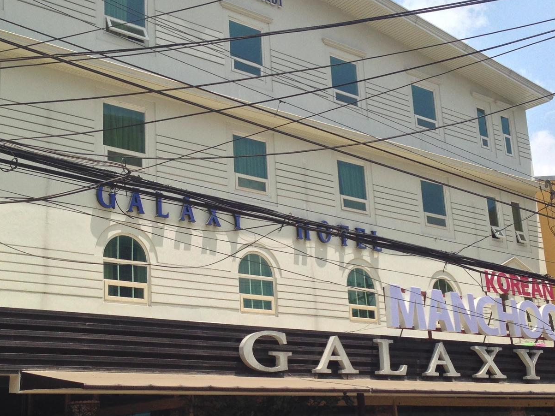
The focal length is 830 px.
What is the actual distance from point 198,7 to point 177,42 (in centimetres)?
102

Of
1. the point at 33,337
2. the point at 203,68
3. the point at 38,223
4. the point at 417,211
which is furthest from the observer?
the point at 417,211

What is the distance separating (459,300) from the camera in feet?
74.2

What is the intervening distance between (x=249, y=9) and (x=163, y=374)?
13646 millimetres

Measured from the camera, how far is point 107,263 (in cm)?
1838

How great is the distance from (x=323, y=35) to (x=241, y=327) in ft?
45.2

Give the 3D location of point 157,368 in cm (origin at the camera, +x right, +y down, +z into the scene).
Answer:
(-179, 240, 1234)

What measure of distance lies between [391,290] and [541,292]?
970cm

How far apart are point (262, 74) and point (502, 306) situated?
8.76 m

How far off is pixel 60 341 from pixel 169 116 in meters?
9.87

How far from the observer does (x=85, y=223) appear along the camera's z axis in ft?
58.8

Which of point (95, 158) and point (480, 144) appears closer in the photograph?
point (95, 158)

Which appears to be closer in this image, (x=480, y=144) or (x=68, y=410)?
(x=68, y=410)

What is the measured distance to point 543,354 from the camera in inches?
739

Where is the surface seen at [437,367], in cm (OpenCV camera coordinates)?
(311, 312, 1630)

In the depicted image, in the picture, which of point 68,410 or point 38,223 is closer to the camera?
point 68,410

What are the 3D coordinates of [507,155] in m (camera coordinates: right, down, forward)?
(8.51, -1.95, 31.10)

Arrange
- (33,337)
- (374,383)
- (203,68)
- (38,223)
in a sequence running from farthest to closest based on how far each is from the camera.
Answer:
(203,68) → (38,223) → (374,383) → (33,337)

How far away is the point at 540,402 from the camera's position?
2273 centimetres

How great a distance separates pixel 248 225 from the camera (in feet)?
69.3

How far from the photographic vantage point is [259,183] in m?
21.9

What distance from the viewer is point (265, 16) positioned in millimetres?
23396

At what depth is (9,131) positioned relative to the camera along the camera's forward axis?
17.3m
